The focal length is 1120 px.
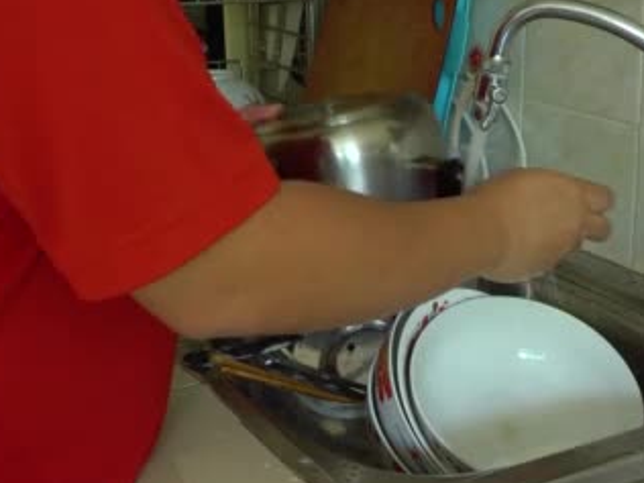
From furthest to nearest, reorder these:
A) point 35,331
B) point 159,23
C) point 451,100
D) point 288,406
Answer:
point 451,100, point 288,406, point 35,331, point 159,23

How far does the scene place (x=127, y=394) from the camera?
31.1 inches

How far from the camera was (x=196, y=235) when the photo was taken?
0.52 m

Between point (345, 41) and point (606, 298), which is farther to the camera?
point (345, 41)

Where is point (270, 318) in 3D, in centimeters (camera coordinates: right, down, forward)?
(-3, 4, 58)

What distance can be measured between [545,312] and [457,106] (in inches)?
9.0

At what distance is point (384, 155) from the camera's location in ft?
3.41

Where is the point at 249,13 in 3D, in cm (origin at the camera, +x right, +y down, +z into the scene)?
(-11, -35, 174)

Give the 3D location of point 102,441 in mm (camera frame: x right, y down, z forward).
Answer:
(-147, 135, 782)

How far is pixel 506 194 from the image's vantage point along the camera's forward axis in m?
0.74

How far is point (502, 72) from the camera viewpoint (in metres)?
0.94

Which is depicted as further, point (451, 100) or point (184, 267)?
point (451, 100)

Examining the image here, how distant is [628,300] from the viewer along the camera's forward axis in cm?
106

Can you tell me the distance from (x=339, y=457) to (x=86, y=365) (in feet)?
0.64

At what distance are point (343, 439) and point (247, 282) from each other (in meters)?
0.45

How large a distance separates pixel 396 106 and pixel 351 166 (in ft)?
0.27

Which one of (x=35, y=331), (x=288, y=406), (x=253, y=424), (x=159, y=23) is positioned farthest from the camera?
(x=288, y=406)

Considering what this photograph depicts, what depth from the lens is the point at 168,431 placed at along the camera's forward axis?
0.87 meters

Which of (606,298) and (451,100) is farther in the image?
(451,100)

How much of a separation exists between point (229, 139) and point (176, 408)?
0.44 m

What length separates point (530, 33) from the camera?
1203 mm

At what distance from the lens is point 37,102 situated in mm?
488

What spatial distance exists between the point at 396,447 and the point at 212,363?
20 centimetres
